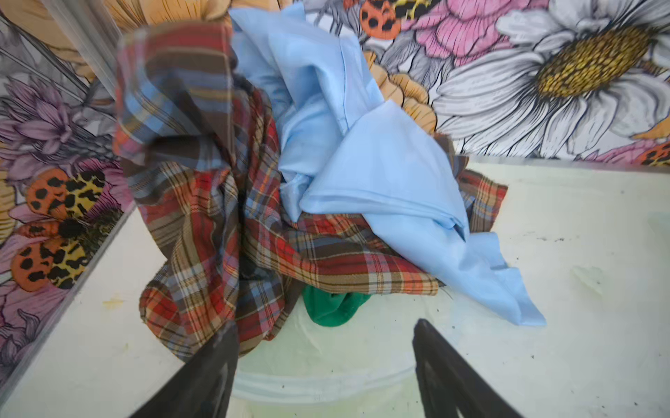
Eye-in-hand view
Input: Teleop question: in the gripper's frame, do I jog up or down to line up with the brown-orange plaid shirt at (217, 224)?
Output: Down.
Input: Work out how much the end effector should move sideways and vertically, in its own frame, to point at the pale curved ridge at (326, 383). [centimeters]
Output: Right: 0.1 cm, down: 15.1 cm.
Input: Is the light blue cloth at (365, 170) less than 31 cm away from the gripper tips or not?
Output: Yes.
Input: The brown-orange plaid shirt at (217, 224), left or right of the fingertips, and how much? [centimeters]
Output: Left: 9.9 cm.
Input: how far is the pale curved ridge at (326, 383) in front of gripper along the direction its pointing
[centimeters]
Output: Approximately 6.3 cm.
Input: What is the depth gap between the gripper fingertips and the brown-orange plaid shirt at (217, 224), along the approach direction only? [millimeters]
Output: Approximately 125 mm.
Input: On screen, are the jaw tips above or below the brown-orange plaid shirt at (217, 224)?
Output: Below.
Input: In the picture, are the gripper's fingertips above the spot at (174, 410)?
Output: Yes.
